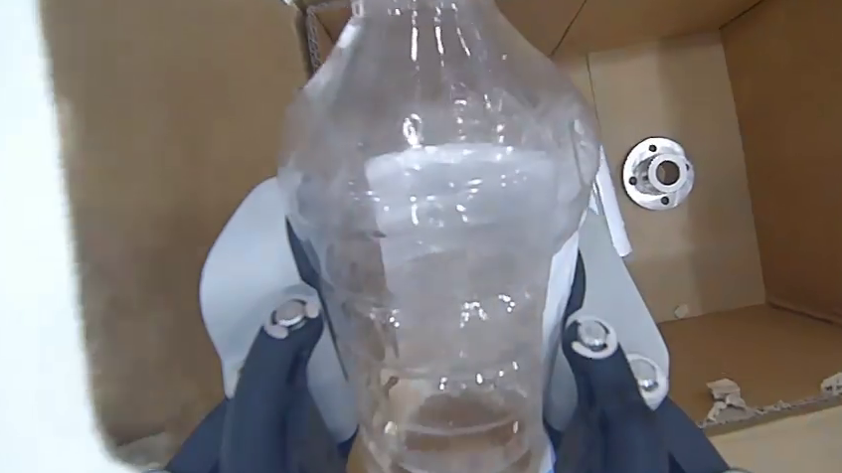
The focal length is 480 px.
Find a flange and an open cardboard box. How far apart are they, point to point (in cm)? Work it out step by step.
Flange: at (658, 174), depth: about 37.3 cm
Open cardboard box: at (826, 186), depth: about 29.8 cm
Difference across the image: about 8.0 cm
Depth difference = 37.3 - 29.8 = 7.5 cm
Total distance = sqrt(difference across the image^2 + depth difference^2) = sqrt(8.0^2 + 7.5^2) = 11.0 cm
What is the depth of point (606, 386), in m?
0.083
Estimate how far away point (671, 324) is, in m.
0.367
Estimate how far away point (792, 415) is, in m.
0.221
